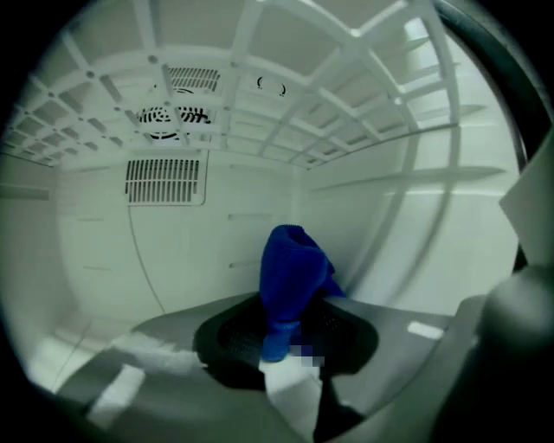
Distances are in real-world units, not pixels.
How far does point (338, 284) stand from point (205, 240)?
0.15 meters

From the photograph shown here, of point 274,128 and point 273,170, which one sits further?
point 273,170

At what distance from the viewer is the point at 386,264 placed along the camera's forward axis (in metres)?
0.07

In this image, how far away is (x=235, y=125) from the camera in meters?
0.13

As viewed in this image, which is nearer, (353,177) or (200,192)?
(353,177)

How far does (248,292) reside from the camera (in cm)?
16.3

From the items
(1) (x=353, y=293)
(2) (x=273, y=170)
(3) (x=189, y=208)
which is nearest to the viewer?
(1) (x=353, y=293)

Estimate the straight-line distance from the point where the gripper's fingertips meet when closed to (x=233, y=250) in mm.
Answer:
83

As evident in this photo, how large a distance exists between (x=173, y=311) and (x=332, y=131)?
25.4 centimetres

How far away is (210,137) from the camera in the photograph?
12.0 centimetres

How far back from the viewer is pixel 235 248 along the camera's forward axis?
15.4cm

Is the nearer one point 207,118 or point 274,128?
point 274,128

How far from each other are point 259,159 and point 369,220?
0.14 m

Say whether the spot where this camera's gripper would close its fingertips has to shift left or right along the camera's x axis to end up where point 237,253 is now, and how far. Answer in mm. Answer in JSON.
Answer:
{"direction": "left", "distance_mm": 62}

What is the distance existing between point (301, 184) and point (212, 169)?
11.3 centimetres

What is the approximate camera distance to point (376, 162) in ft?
0.26

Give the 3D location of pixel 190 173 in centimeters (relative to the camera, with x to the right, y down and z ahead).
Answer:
(-10.4, -5.8, 12.5)

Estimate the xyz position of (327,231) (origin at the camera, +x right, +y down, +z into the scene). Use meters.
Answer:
(0.047, 0.007, 0.130)

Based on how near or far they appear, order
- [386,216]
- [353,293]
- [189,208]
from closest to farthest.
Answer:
1. [386,216]
2. [353,293]
3. [189,208]

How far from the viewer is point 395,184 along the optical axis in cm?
6.9

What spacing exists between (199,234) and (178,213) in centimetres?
3.4

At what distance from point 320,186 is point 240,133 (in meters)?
0.10

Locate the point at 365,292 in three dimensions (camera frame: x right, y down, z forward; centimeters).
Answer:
(6.8, 5.5, 8.8)

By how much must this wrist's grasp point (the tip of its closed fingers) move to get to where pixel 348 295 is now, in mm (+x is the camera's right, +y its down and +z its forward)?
(53, 11, -7)

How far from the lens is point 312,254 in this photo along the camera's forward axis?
2.49 inches

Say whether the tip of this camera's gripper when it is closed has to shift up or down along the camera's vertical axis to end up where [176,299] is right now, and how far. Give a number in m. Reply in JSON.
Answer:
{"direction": "down", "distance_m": 0.041}

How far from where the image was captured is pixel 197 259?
136 mm
